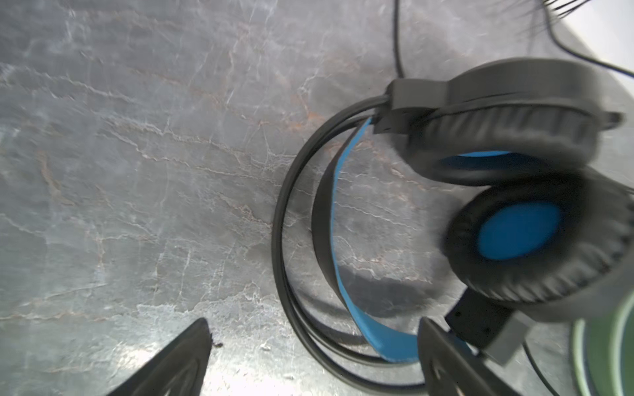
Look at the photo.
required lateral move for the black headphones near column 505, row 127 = right
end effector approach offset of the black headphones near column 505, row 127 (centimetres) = 6.1
